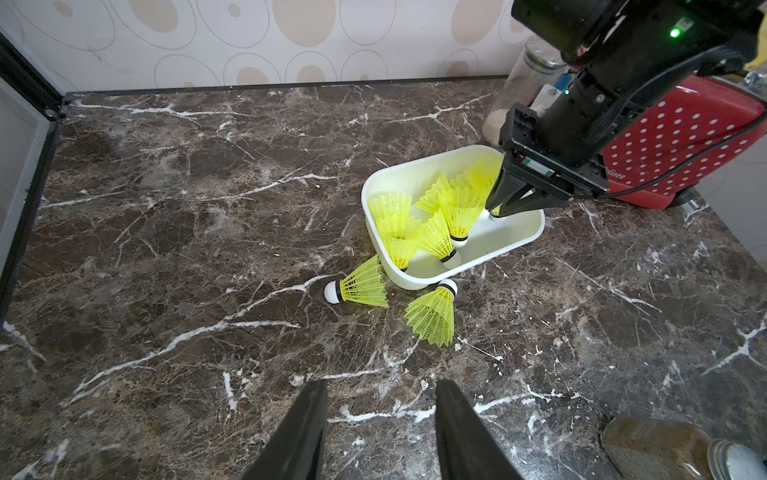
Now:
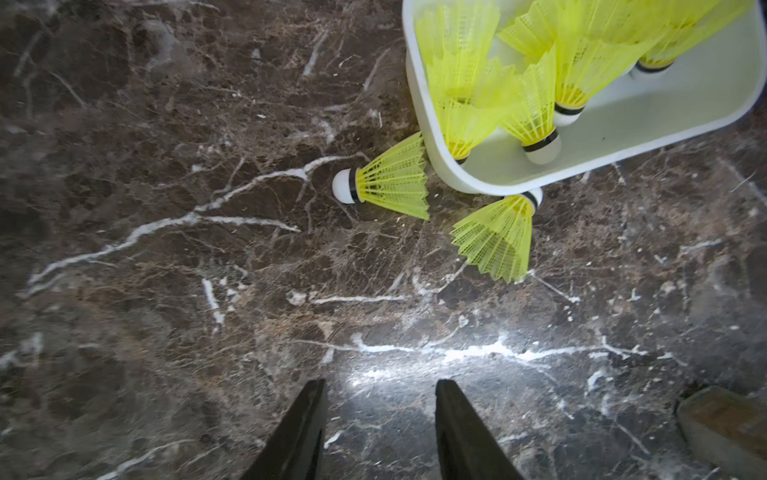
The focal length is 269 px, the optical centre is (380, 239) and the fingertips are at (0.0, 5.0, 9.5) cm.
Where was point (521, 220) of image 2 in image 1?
[446, 302]
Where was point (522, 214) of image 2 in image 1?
[446, 298]
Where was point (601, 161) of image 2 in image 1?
[481, 259]
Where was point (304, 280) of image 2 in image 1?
[303, 364]
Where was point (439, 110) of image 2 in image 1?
[385, 242]
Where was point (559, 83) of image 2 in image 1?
[449, 225]
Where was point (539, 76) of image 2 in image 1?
[435, 223]
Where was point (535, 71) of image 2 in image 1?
[432, 221]
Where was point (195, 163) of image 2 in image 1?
[229, 287]
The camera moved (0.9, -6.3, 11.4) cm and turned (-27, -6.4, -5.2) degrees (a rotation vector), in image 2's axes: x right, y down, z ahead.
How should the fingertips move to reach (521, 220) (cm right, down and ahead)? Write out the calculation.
In image 1: (446, 302)
Lens distortion: small
Corrected for the turn = (446, 302) rotated by (27, 6.4, 5.2) degrees = (479, 180)
Parallax in x = 479 − 521 = -42 px
Pixels from centre = 479 − 380 = 99 px
Depth = (focal length × move right − pixels from centre × move ahead) / parallax = (269 × 0.9 − 99 × 11.4) / (-42) = (242.1 − 1128.6) / (-42) = -886.5 / (-42) = 21.1 cm
Right of the camera ≈ 11.2 cm
Down from the camera ≈ -1.4 cm
Offset = (right, down, depth) − fingertips = (11.2, -1.4, 21.1) − (0.0, 5.0, 9.5) = (11.2, -6.4, 11.6) cm
Is that point where the fingertips would close? no
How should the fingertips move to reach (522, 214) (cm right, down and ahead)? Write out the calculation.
In image 1: (446, 298)
Lens distortion: small
Corrected for the turn = (446, 298) rotated by (27, 6.4, 5.2) degrees = (480, 176)
Parallax in x = 480 − 522 = -42 px
Pixels from centre = 480 − 380 = 100 px
Depth = (focal length × move right − pixels from centre × move ahead) / parallax = (269 × 0.9 − 100 × 11.4) / (-42) = (242.1 − 1140) / (-42) = -897.9 / (-42) = 21.4 cm
Right of the camera = (x − centre x) × depth / focal length = (522 − 380) × 21.4 / 269 = 11.3 cm
Down from the camera = (y − centre y) × depth / focal length = (214 − 239) × 21.4 / 269 = -2.0 cm
Offset = (right, down, depth) − fingertips = (11.3, -2.0, 21.4) − (0.0, 5.0, 9.5) = (11.3, -7.0, 11.9) cm
Is that point where the fingertips would close? no
